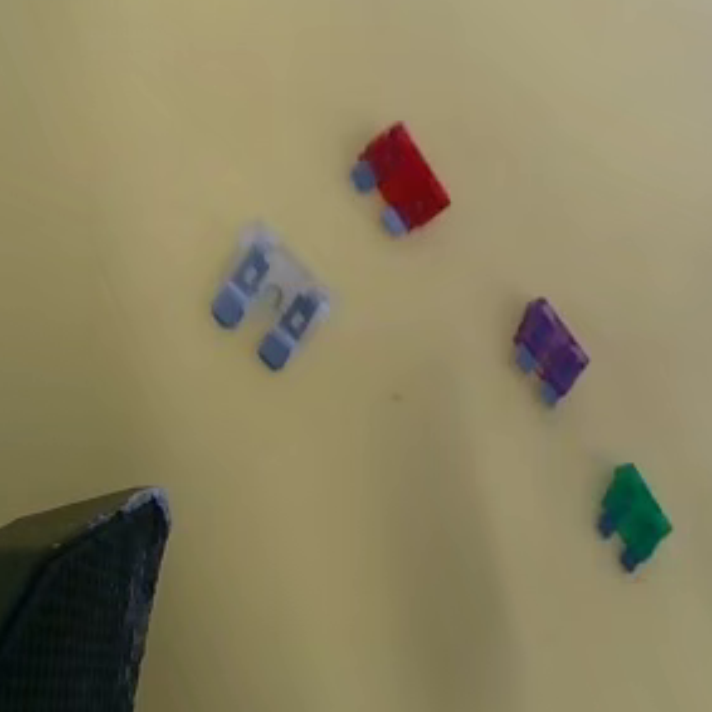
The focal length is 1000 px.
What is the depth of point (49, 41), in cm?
14.2
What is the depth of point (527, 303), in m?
0.209
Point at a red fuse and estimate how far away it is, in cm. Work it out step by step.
Position in the image: (391, 164)
Edges: (371, 142), (422, 223)
Span in the image = √((422 − 371)² + (223 − 142)²) = 96 px
Actual span ≈ 1.7 cm
Distance from the camera = focal length × actual span ÷ span in the image = 1000 × 1.7 ÷ 96 = 17.7 cm
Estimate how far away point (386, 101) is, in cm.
19.7
